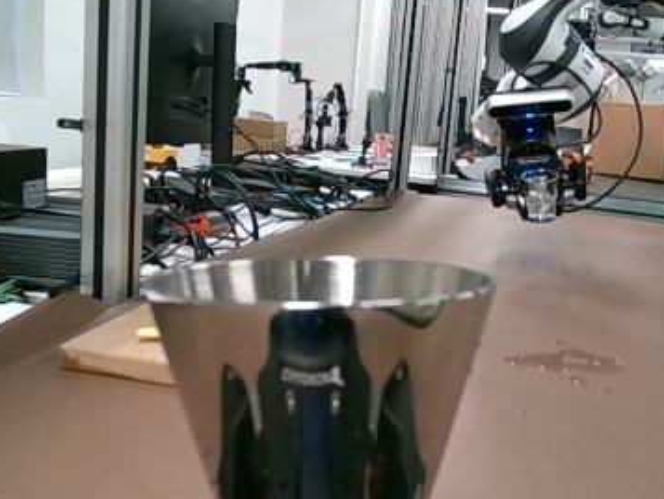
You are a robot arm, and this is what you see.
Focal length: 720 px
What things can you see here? Metal cup, robot arm, wooden board, cables, monitor, spilled liquid
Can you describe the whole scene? A shiny metal cup stands close to the camera on a table with a brown covering, next to a wooden board and some spilled liquid. A white and black robot arm holds a clear object at the upper right. Behind the table on the left are a monitor, a tangle of black cables and some other equipment.
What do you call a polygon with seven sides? A polygon with seven sides is called a heptagon.
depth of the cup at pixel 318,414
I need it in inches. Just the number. 3.3
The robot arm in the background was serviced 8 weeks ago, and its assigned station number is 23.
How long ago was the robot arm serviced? 8 weeks ago
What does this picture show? A shiny metal cup is seen up close on a brown-covered table, with a robot arm holding a clear object in the background.
